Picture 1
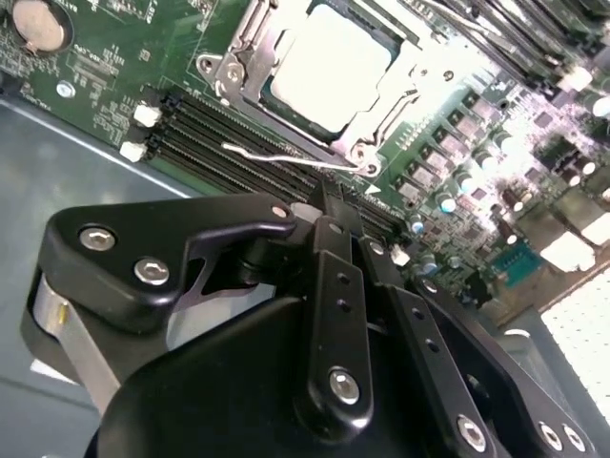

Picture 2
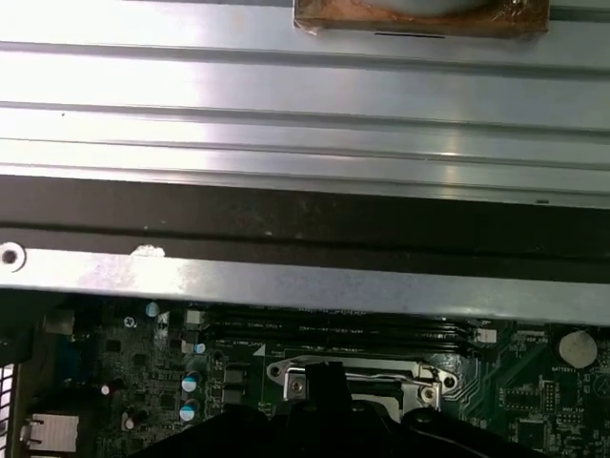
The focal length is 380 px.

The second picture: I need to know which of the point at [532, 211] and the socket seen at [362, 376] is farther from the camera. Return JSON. {"answer": "socket seen at [362, 376]"}
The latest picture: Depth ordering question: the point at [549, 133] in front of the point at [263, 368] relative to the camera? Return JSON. {"answer": false}
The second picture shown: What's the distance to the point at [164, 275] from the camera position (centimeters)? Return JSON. {"answer_cm": 6.1}
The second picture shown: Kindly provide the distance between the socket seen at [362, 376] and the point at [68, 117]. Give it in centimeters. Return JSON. {"answer_cm": 24.2}
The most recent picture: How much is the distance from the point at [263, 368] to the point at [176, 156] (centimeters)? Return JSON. {"answer_cm": 14.1}
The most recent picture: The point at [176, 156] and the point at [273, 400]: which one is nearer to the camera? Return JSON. {"answer": "point at [273, 400]"}
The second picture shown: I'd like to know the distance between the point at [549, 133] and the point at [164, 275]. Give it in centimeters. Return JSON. {"answer_cm": 26.4}
